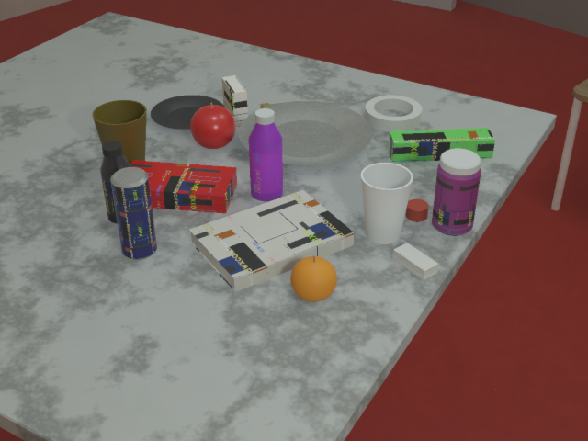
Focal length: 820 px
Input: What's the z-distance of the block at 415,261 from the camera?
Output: About 1.18 m.
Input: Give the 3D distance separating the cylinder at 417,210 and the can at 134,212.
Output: About 0.44 m apart.
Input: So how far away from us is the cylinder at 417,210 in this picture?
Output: 1.28 m, roughly.
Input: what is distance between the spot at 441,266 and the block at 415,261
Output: Best guess: 0.05 m.
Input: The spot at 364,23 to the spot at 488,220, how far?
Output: About 3.20 m apart.
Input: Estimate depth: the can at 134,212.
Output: 1.17 m or so.
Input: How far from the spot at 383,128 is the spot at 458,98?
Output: Approximately 0.21 m.
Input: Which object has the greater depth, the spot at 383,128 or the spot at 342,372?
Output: The spot at 383,128 is further.
